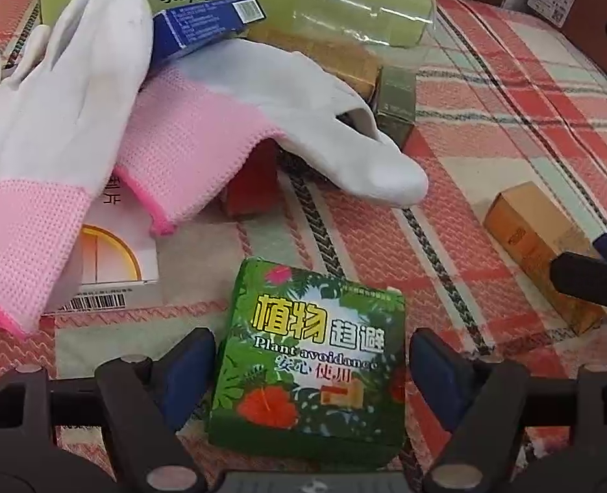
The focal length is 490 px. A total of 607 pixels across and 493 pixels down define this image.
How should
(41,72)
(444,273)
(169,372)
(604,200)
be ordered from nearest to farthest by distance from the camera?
(169,372) < (41,72) < (444,273) < (604,200)

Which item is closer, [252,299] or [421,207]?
[252,299]

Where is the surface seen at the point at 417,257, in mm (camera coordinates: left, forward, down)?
(-52, 217, 5)

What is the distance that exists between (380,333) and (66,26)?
0.185 meters

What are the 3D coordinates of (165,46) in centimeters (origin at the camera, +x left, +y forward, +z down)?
(5.4, 16.9, -7.7)

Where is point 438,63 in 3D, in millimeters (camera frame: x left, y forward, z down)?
(-107, 353, -145)

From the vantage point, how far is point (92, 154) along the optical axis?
0.493ft

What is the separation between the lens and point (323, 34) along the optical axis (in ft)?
0.899

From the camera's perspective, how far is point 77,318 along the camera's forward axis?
162 millimetres

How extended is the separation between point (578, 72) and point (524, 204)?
12.18 inches

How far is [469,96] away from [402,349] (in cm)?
24.5

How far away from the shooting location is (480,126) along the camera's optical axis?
0.309m

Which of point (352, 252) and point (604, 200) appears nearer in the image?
point (352, 252)

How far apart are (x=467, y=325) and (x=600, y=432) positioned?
136mm

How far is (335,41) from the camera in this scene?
27.7 cm

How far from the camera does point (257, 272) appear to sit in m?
0.165

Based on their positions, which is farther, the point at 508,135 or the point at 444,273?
the point at 508,135

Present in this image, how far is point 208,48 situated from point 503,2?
476 mm

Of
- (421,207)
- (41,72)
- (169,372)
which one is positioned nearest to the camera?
(169,372)

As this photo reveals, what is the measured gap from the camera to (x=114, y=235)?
16.7cm

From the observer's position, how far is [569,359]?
0.198 m

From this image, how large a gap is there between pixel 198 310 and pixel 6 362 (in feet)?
0.246

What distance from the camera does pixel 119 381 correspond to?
0.296 ft
